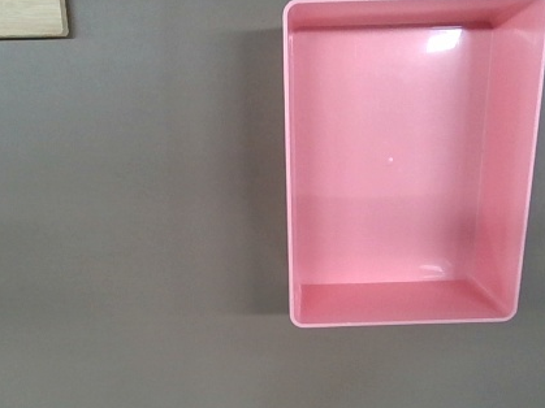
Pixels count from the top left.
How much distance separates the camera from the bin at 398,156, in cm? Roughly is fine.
59 centimetres

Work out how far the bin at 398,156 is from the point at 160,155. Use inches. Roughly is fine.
11 inches

